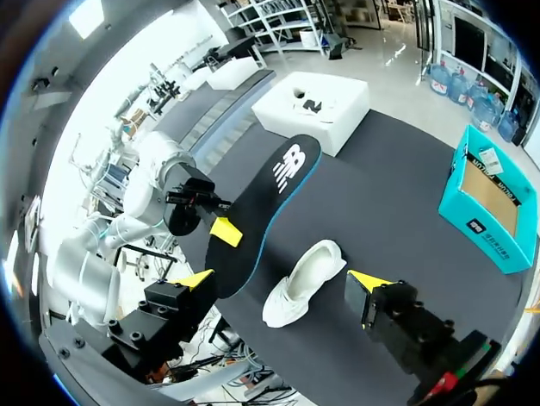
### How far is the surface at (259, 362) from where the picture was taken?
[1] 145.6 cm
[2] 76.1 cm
[2]

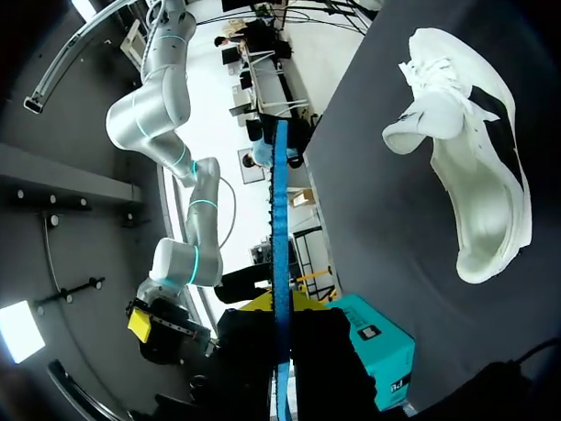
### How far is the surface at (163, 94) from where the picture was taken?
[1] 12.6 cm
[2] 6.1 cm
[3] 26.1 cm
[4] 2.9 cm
[3]

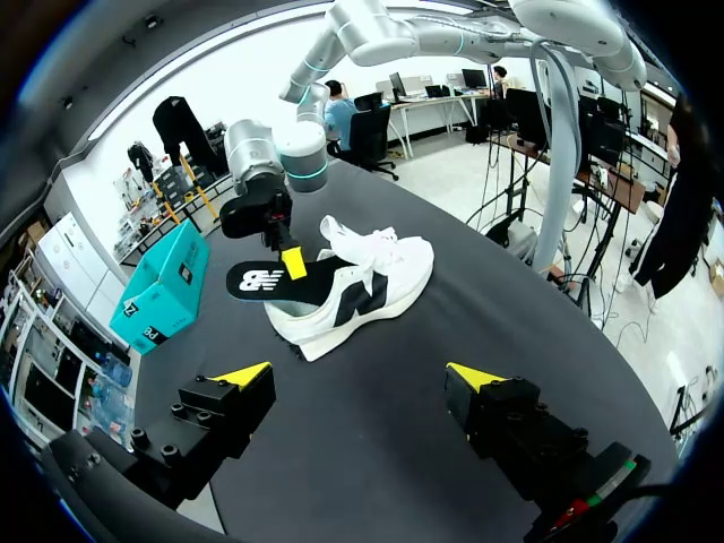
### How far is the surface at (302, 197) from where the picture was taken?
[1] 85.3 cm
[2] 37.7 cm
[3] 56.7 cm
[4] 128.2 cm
[1]

